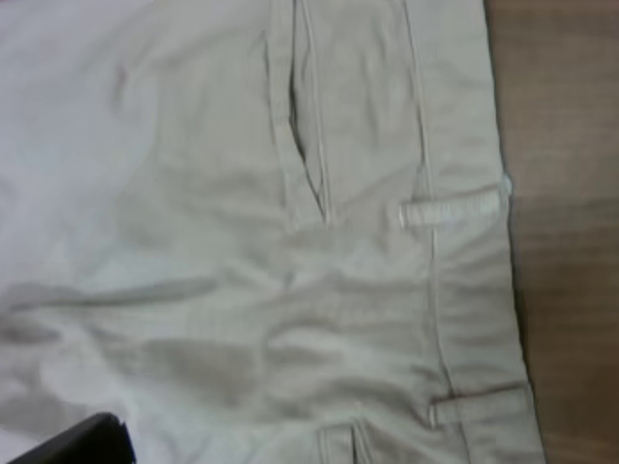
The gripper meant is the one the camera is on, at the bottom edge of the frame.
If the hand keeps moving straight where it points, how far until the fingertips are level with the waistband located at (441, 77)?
0.245 m forward.
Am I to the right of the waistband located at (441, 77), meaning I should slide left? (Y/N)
N
